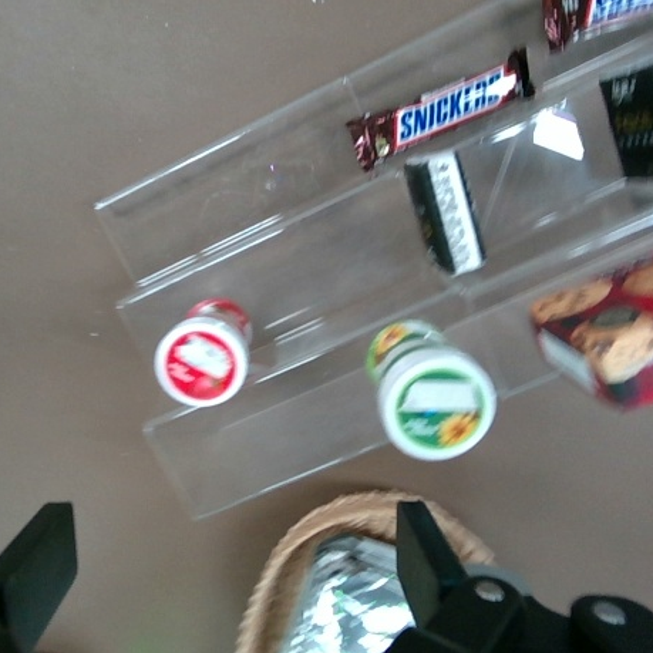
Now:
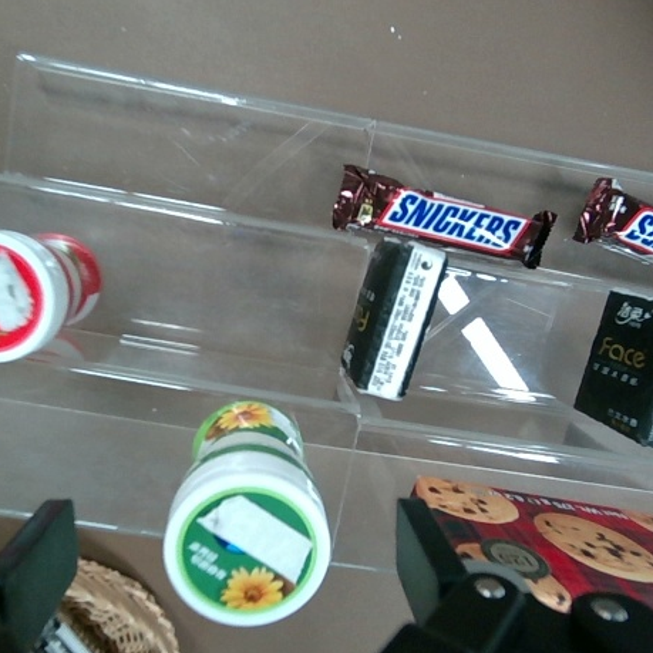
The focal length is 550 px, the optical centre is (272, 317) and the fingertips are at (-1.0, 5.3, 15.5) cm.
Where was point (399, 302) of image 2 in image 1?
[441, 204]
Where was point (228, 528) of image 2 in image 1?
[419, 404]
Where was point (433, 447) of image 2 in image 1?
[533, 277]
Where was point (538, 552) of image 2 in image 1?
[631, 304]
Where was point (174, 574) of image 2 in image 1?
[407, 444]
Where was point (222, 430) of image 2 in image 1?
[381, 355]
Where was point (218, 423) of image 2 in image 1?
[376, 352]
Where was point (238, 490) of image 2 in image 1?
[411, 380]
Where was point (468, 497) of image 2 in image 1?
[570, 298]
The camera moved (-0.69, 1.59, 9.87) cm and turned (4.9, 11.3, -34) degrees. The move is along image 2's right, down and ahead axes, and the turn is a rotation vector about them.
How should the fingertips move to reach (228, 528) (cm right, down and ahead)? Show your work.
In image 1: (419, 404)
Lens distortion: small
Corrected for the turn = (419, 404) rotated by (-4.9, -11.3, 34) degrees = (229, 485)
Parallax in y = 485 - 528 = -43 px
Pixels from centre = 485 - 317 = 168 px
Depth = (focal length × move down - pixels from centre × move ahead) / parallax = (550 × 1.59 - 168 × 9.87) / (-43) = (874.5 - 1658.16) / (-43) = -783.66 / (-43) = 18.2 cm
Right of the camera = (x - centre x) × depth / focal length = (228 - 272) × 18.2 / 550 = -1.5 cm
Down from the camera = (y - centre y) × depth / focal length = (528 - 317) × 18.2 / 550 = 7.0 cm
Offset = (right, down, depth) - fingertips = (-1.5, 7.0, 18.2) - (-1.0, 5.3, 15.5) = (-0.5, 1.7, 2.7) cm
Is that point where the fingertips would close? no
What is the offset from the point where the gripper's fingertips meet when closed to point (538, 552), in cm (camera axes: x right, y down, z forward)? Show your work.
In image 1: (631, 304)
Lens distortion: small
Corrected for the turn = (631, 304) rotated by (-4.9, -11.3, 34) degrees = (441, 505)
Parallax in x = 441 - 538 = -97 px
Pixels from centre = 441 - 272 = 169 px
Depth = (focal length × move right - pixels from centre × move ahead) / parallax = (550 × (-0.69) - 169 × 9.87) / (-97) = (-379.5 - 1668.03) / (-97) = -2047.53 / (-97) = 21.1 cm
Right of the camera = (x - centre x) × depth / focal length = (538 - 272) × 21.1 / 550 = 10.2 cm
Down from the camera = (y - centre y) × depth / focal length = (552 - 317) × 21.1 / 550 = 9.0 cm
Offset = (right, down, depth) - fingertips = (10.2, 9.0, 21.1) - (-1.0, 5.3, 15.5) = (11.2, 3.7, 5.6) cm
Is that point where the fingertips would close? no
